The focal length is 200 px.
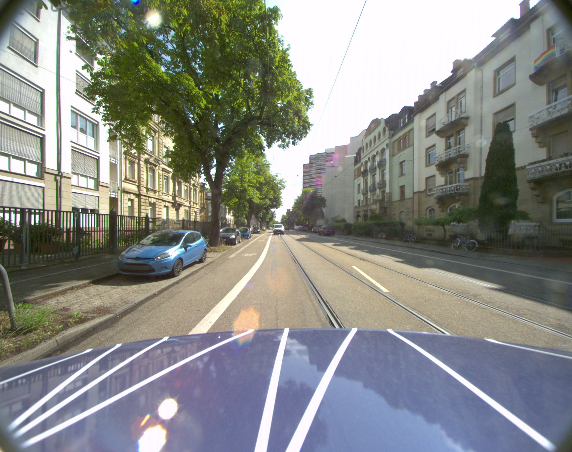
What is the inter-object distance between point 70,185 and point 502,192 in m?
26.9

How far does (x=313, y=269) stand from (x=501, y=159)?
12.9 meters

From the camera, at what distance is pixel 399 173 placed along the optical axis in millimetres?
29286

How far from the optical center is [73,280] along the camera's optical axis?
5.79m

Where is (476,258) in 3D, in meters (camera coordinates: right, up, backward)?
(10.02, -1.59, -10.61)

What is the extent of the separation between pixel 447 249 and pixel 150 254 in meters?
16.6

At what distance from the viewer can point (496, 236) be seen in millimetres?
11556

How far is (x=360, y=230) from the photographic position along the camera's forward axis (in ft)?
92.5

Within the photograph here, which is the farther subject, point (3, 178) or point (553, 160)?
point (553, 160)

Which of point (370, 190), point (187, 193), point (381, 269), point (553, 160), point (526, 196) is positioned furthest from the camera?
point (370, 190)

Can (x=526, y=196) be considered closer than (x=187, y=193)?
Yes

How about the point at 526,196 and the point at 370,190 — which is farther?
the point at 370,190

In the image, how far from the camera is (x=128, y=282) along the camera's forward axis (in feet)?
20.4

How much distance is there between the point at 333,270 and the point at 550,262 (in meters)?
10.0

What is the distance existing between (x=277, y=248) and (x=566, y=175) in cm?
1754

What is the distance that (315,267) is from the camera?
26.4 ft

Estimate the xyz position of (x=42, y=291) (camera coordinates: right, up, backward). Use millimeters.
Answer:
(-5988, -1537, -4913)

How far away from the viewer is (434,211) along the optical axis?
23.8m

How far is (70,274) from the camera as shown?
6.48m

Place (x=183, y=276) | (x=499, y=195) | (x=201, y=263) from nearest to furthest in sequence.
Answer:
(x=183, y=276) < (x=201, y=263) < (x=499, y=195)

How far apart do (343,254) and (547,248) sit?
11.4 m

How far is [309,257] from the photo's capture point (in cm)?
1038

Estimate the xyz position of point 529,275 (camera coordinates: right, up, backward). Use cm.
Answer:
(841, -166, -698)
